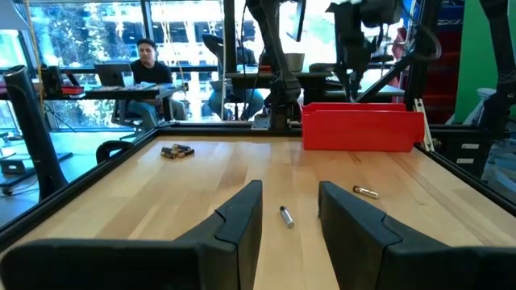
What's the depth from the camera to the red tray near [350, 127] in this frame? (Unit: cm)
60.1 centimetres, roughly.
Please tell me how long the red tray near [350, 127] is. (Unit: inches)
It measures roughly 11.3 inches.
